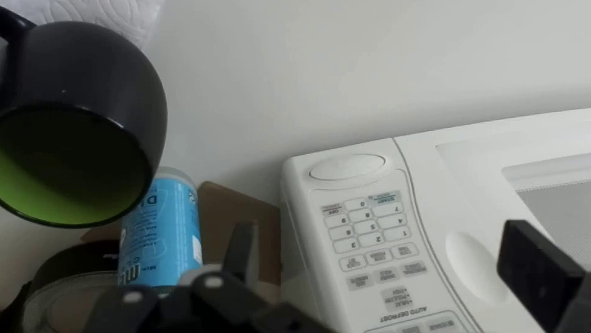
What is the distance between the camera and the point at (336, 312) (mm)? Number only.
278
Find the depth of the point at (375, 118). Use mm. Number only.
406
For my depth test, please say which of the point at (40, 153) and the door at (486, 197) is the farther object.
door at (486, 197)
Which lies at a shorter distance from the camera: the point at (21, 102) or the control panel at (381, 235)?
point at (21, 102)
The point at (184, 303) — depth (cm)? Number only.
11.2
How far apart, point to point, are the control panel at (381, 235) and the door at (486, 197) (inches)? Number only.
3.7
